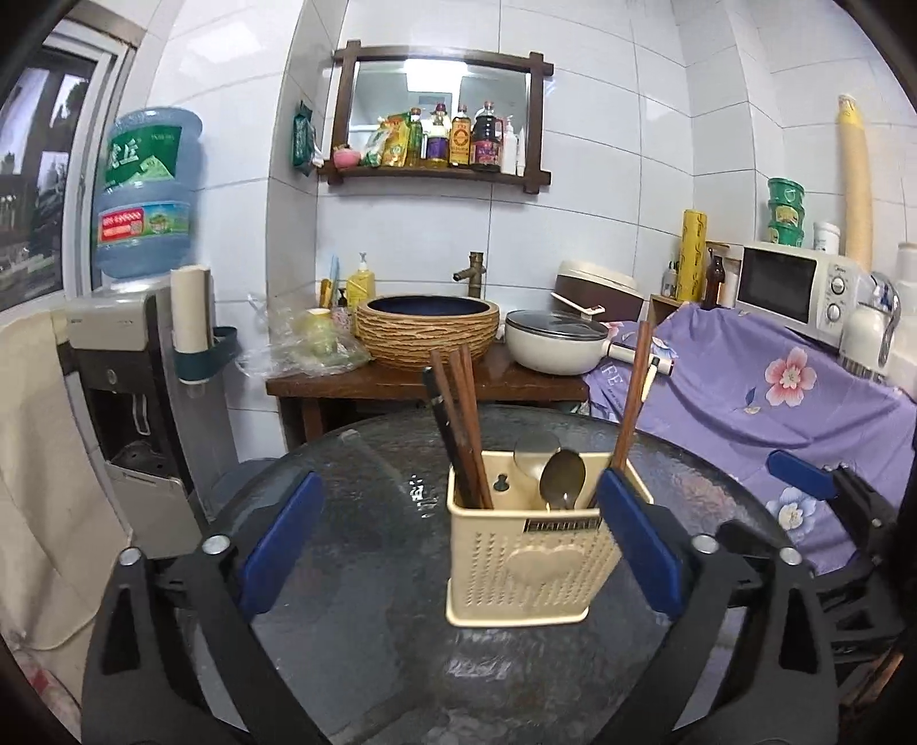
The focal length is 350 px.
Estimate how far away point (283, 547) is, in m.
0.080
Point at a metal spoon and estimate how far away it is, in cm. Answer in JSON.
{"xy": [563, 479], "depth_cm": 22.5}
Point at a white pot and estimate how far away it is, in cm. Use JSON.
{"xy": [559, 347], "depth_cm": 81.5}
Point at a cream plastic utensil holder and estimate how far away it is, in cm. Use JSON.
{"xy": [530, 568], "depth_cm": 22.1}
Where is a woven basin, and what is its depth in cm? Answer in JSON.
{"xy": [427, 336], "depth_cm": 79.1}
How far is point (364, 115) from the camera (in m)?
0.951
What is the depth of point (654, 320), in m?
1.274
